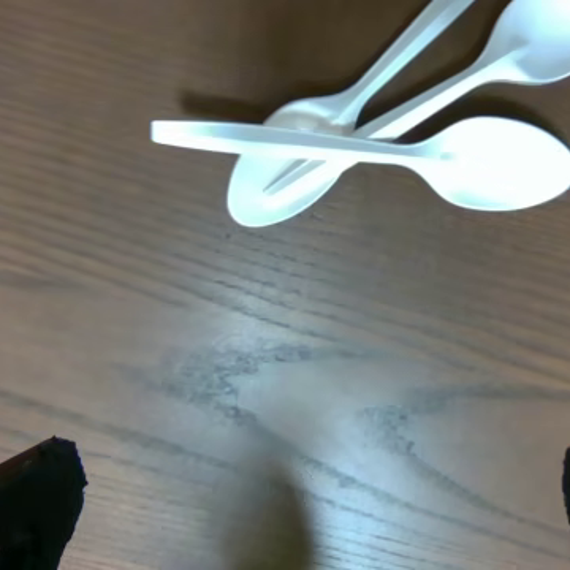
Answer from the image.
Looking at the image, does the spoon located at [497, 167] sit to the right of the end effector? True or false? True.
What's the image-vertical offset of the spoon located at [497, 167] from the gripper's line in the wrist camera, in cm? 2.3 cm up.
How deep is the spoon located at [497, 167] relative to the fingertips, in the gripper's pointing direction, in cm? 14.2 cm.
